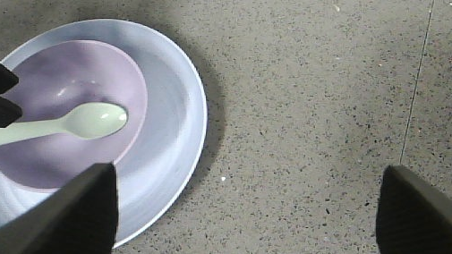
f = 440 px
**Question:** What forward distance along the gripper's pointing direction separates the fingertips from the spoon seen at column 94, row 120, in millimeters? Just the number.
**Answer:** 265

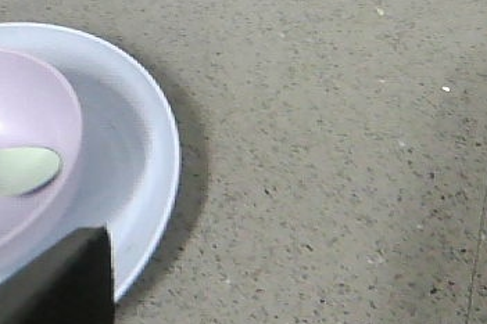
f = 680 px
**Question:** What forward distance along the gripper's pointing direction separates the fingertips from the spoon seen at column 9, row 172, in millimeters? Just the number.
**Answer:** 245

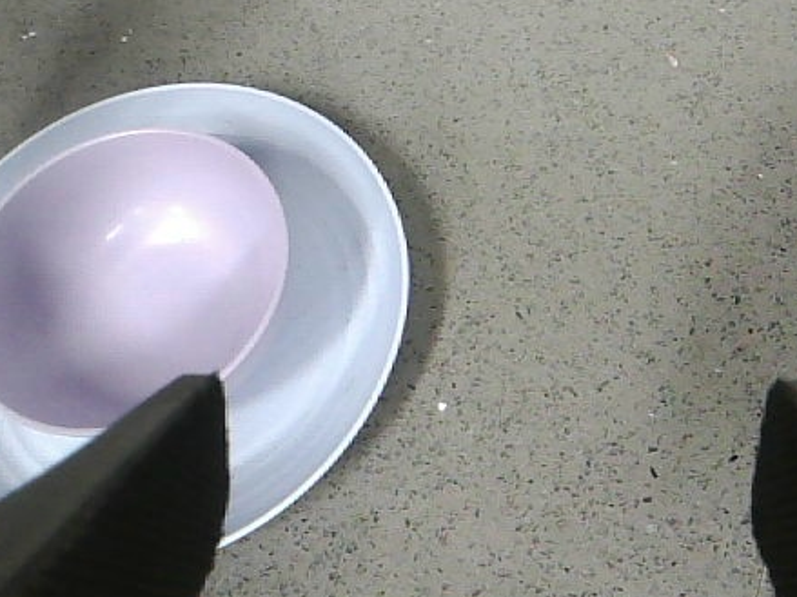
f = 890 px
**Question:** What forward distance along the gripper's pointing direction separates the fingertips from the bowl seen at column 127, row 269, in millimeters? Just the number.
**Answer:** 283

